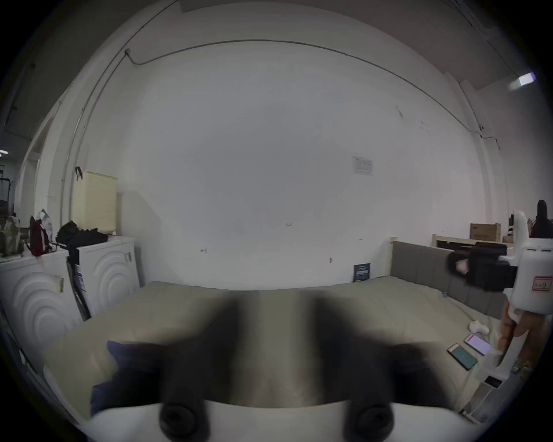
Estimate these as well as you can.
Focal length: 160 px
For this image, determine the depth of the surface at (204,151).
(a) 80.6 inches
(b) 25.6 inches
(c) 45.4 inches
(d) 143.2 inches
(c) 45.4 inches
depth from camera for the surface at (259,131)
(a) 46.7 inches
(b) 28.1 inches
(a) 46.7 inches
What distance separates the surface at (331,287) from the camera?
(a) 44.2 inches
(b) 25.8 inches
(a) 44.2 inches
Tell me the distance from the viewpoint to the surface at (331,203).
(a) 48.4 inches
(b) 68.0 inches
(a) 48.4 inches
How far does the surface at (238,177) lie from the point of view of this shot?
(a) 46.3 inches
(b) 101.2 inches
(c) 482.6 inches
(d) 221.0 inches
(a) 46.3 inches
